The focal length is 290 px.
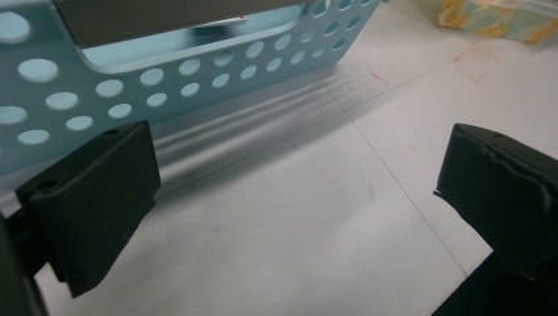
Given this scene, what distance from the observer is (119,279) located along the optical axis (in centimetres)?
11.2

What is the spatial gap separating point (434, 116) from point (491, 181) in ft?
0.442

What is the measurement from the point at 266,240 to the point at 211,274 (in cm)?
2.8

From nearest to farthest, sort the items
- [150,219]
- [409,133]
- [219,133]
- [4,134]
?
[4,134] → [150,219] → [219,133] → [409,133]

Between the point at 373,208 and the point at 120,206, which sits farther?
the point at 373,208

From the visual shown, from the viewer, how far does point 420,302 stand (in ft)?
0.441

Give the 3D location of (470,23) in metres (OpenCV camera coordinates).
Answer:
(0.159, -0.112, 0.235)

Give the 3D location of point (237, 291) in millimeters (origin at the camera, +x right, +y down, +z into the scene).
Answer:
(-17, 56, 119)

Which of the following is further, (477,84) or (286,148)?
(477,84)

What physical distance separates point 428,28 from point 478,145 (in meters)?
0.202

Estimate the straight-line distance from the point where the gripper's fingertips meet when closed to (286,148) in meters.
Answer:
0.046

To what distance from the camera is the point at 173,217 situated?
0.126 m

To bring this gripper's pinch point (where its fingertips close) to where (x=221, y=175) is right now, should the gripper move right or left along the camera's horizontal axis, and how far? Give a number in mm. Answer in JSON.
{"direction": "left", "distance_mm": 33}

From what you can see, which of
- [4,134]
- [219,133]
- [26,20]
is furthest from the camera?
[219,133]

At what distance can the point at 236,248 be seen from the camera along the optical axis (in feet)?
0.415

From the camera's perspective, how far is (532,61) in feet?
0.799

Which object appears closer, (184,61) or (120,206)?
(120,206)

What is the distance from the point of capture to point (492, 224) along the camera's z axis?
0.232 ft

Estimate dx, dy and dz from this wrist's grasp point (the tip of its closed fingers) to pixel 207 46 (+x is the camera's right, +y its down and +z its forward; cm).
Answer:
(-3.2, -3.8, 0.3)

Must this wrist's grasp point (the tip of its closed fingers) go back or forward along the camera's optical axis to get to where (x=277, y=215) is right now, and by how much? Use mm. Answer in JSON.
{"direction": "forward", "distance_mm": 29}

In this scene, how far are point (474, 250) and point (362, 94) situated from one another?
109mm

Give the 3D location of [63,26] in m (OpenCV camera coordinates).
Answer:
(-0.049, -0.030, 0.064)

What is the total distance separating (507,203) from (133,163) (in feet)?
0.301

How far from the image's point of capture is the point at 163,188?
13.0 cm

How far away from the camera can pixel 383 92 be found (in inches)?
7.40

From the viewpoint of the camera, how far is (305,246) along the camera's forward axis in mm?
134

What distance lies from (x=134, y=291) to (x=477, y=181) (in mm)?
123
